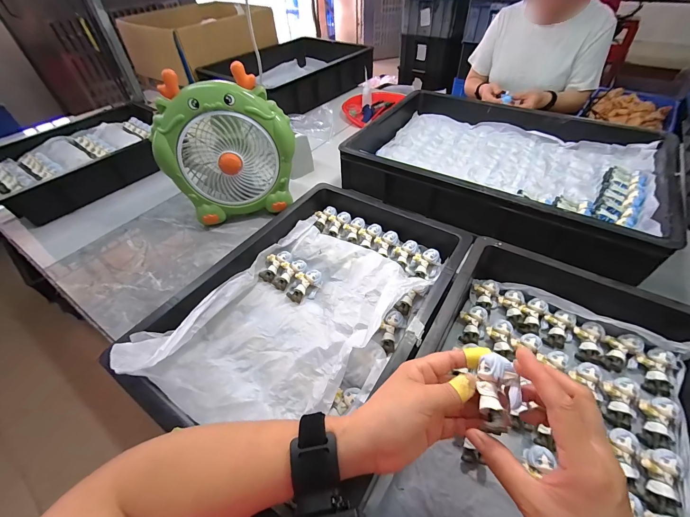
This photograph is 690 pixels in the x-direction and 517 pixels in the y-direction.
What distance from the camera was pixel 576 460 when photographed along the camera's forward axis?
18.8cm

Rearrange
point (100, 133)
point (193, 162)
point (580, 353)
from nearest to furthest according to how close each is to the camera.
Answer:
point (580, 353), point (193, 162), point (100, 133)

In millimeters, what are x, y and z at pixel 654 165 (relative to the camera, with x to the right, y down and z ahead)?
(604, -181, 578)

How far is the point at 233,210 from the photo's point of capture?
0.652 m

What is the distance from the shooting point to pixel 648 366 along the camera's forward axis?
15.16 inches

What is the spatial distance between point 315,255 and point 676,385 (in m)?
0.506

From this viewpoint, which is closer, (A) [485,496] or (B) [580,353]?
(A) [485,496]

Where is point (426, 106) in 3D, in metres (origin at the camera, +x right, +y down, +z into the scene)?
(0.225, -0.417, 0.813)

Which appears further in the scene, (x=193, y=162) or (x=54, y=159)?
(x=54, y=159)

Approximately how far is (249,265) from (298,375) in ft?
0.645

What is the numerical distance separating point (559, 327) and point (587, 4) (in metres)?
1.014

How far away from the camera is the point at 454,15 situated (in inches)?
71.82

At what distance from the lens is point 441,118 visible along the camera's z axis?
0.799 m

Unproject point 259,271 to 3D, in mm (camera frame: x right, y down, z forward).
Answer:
(-142, 22, 491)

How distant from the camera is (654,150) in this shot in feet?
1.909

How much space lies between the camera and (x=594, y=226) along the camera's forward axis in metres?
0.450

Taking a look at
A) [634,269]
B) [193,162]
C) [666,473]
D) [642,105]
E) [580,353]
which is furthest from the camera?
[642,105]

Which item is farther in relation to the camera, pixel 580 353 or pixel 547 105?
pixel 547 105

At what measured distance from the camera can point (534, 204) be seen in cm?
47.1

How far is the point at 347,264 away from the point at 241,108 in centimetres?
32.8

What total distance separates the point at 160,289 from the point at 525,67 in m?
1.260

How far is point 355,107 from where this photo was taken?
1.012 metres

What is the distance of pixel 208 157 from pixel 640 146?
2.940 ft
